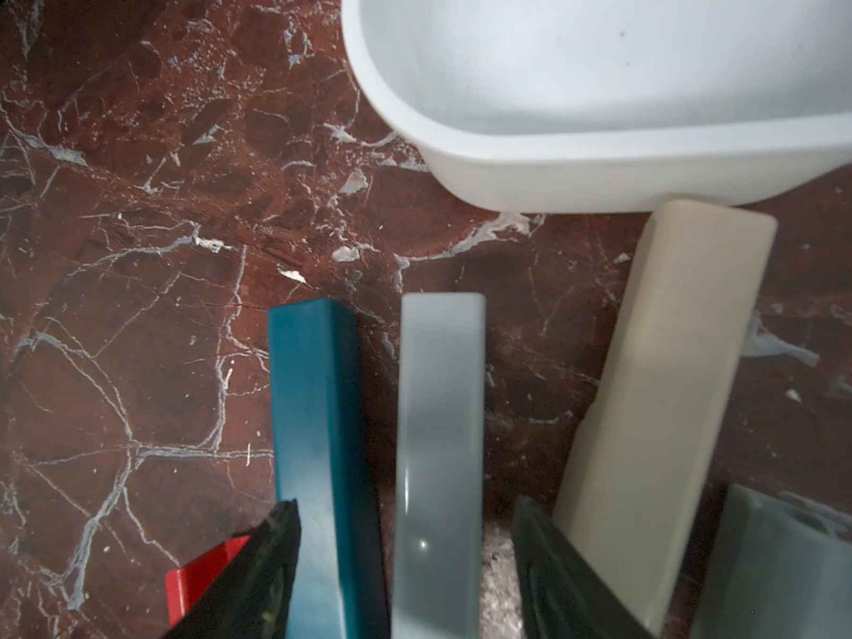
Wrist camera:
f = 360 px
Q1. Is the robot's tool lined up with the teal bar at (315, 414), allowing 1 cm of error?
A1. no

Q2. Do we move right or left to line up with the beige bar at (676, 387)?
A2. Right, no doubt.

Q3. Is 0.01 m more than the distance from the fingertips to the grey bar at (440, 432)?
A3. no

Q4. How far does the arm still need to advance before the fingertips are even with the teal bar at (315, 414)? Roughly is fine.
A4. Still 3 cm.

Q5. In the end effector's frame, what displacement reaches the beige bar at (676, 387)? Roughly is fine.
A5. It's 7 cm to the right, 3 cm up and 2 cm forward in the gripper's frame.

